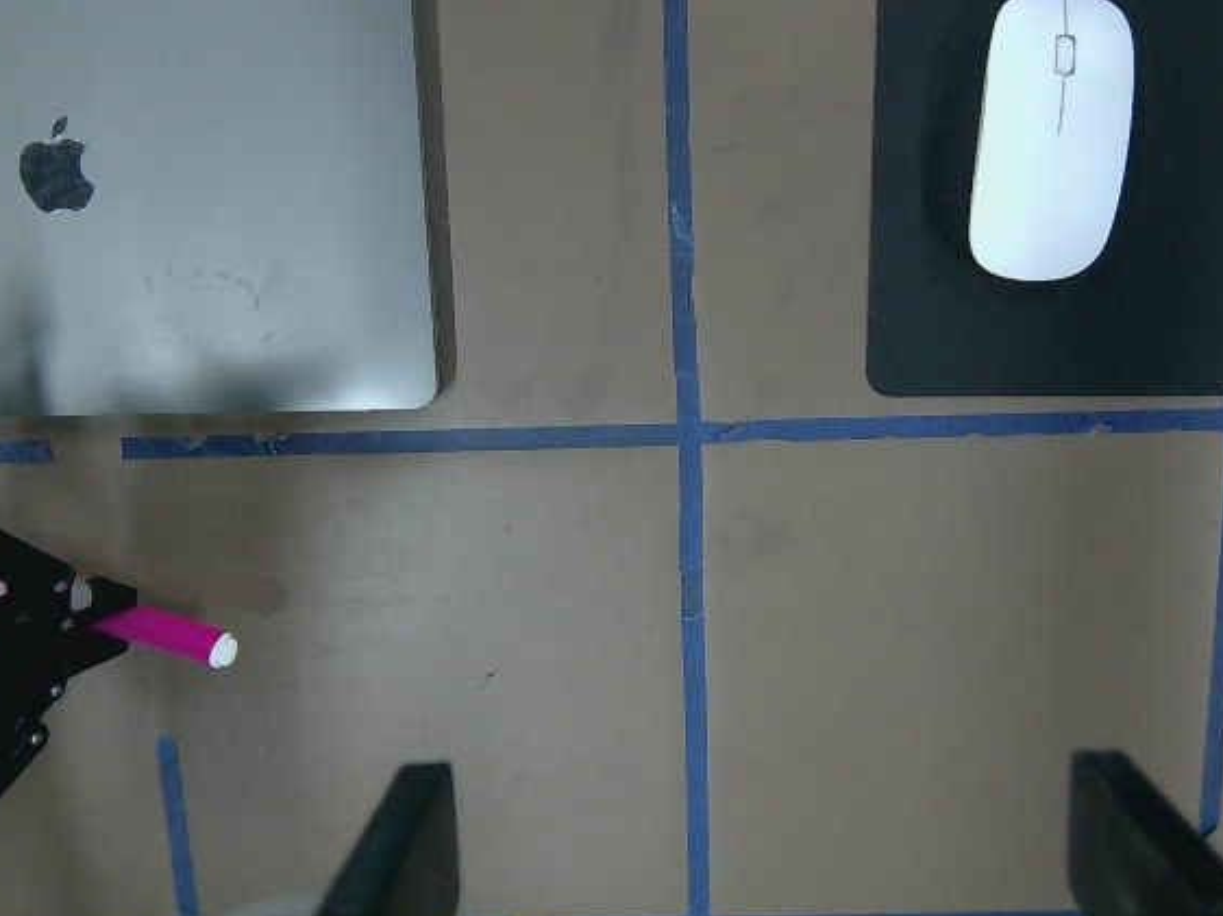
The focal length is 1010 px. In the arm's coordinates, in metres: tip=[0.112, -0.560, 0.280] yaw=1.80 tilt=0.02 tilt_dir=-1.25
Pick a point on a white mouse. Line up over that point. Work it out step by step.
White mouse: pixel (1060, 62)
Where the gripper would land: (722, 474)
Offset right in the image ≈ 0.134 m
Offset up in the image ≈ 0.163 m
Image right, in the arm's axes = (cos(yaw), sin(yaw)) = (cos(1.80), sin(1.80)) = (-0.227, 0.974)
Image up, in the arm's axes = (-sin(yaw), cos(yaw)) = (-0.974, -0.227)
Move = offset right × image right + offset up × image up = 0.134 × (-0.227, 0.974) + 0.163 × (-0.974, -0.227) = (-0.189, 0.094) m
New position = tip + move = (0.112, -0.560) + (-0.189, 0.094) = (-0.077, -0.466) m
Length of the move = √((-0.189)² + 0.094²) = 0.211 m
Lined up already (within 0.02 m)? 0.211 ≥ 0.02, so no
